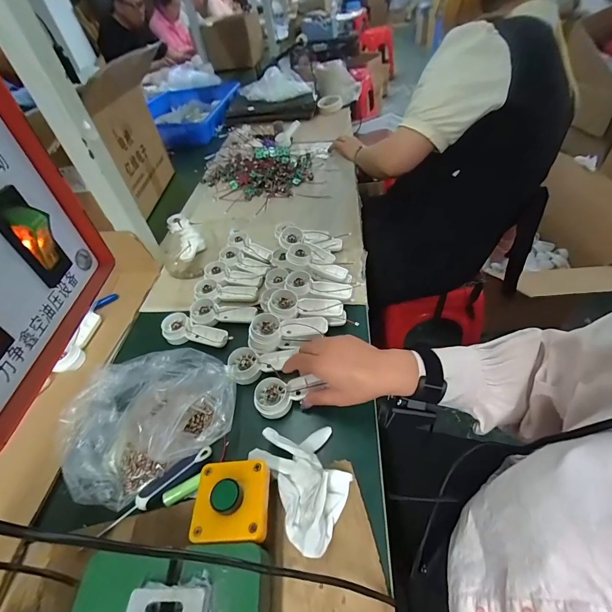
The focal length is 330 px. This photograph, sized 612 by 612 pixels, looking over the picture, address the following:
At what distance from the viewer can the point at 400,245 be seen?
86.6 cm

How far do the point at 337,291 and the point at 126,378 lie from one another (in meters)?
0.331

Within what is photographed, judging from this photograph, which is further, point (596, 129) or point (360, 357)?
point (596, 129)

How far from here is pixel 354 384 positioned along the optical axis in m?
0.368

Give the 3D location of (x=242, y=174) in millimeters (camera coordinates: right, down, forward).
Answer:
(-173, -359, 889)

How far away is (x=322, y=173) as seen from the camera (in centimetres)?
88.1

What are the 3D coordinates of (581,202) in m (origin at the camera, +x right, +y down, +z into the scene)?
(1.230, -0.463, 1.456)

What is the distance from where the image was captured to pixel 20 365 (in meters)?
0.099

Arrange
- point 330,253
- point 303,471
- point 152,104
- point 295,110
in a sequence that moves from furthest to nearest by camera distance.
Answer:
point 152,104
point 295,110
point 330,253
point 303,471

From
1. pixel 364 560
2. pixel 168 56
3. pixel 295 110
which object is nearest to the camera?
pixel 364 560

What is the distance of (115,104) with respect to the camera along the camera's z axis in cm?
71.3

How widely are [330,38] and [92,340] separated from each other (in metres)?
2.192

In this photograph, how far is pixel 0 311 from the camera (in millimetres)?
93

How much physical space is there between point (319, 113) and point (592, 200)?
1.265 metres

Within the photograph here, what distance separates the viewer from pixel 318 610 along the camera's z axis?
0.955ft

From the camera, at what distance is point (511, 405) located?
0.344 meters

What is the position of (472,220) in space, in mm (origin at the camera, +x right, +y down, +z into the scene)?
(405, -209, 794)

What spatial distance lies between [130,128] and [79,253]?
2.762ft

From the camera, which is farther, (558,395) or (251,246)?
(251,246)

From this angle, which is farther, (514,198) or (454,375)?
(514,198)

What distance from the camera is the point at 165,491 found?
0.363 m

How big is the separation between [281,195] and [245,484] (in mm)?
682

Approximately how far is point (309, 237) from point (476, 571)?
54.4 cm
